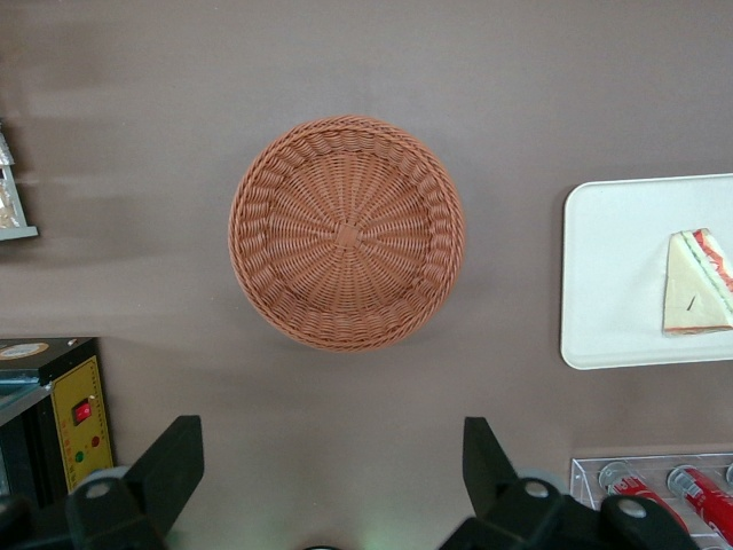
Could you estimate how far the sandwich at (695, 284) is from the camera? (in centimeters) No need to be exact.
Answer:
I'd say 57cm.
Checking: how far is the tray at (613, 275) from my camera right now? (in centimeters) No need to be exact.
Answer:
Depth: 62cm.
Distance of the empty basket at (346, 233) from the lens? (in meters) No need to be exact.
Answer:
Close to 0.59m.
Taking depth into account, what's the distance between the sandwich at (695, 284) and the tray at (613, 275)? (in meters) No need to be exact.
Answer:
Straight line: 0.10m.
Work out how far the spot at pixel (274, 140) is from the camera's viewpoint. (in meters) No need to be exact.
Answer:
Maybe 0.58m.
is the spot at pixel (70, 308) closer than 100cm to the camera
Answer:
Yes
